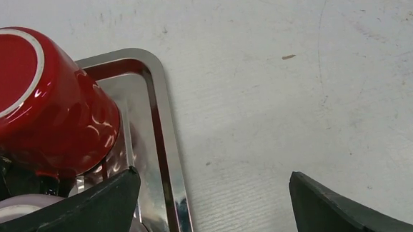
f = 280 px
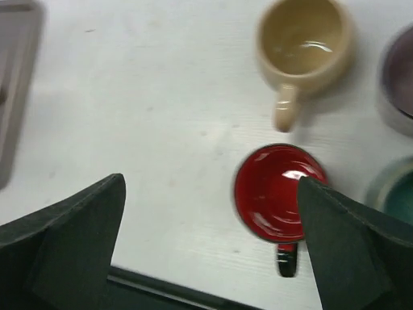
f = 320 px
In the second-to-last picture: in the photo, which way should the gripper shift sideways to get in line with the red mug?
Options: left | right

left

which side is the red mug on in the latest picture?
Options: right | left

right

